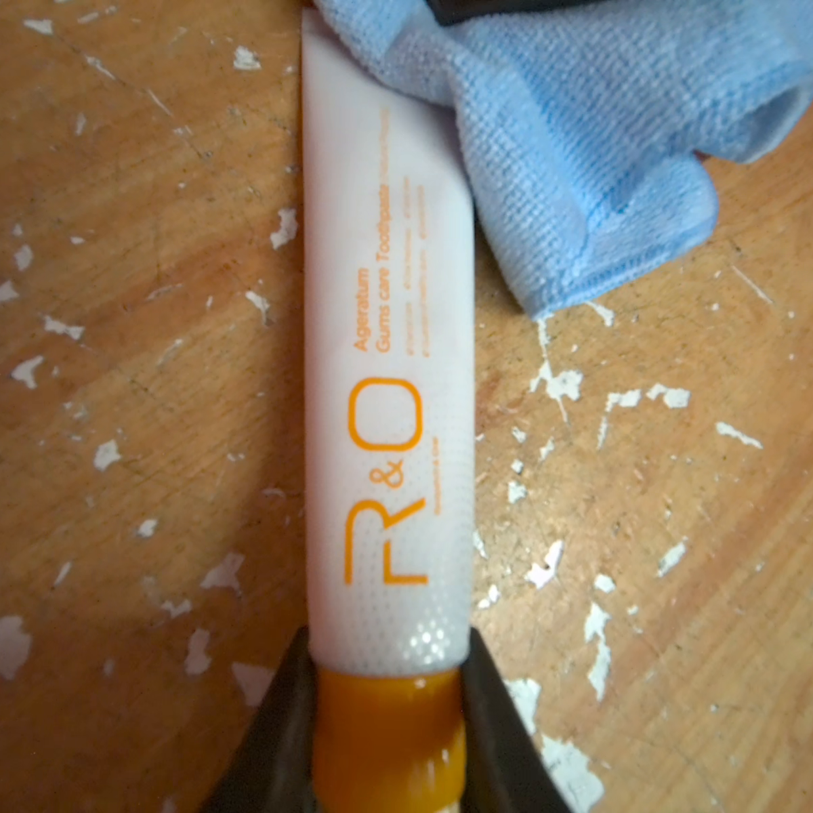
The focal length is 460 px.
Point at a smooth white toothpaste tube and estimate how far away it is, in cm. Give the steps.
Pixel: (389, 353)
Opposite edges: (305, 411), (473, 411)
Size in the image = 473 − 305 = 168 px
Physical size ≈ 3.3 cm
Distance = focal length × physical size ÷ size in the image = 460 × 3.3 ÷ 168 = 9.0 cm
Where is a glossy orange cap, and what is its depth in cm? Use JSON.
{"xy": [389, 733], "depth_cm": 7.3}
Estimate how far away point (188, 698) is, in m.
0.090
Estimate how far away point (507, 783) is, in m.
0.060
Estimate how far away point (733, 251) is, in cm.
14.0
